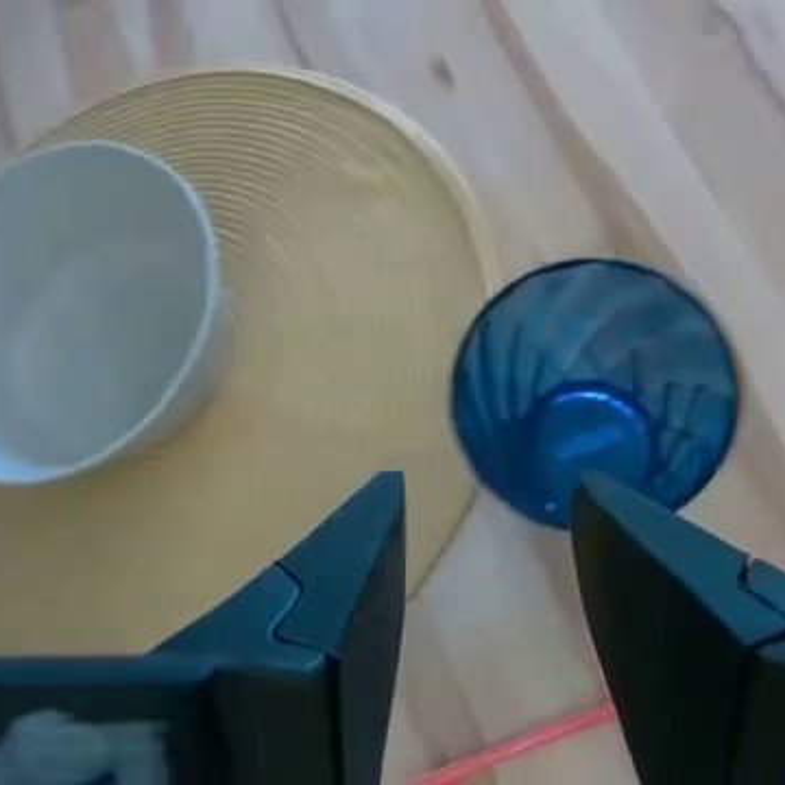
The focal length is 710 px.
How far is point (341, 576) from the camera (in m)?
0.071
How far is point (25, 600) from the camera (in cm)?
35.9
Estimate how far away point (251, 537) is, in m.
0.346
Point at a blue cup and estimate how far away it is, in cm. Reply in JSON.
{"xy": [592, 415], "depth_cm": 32.0}
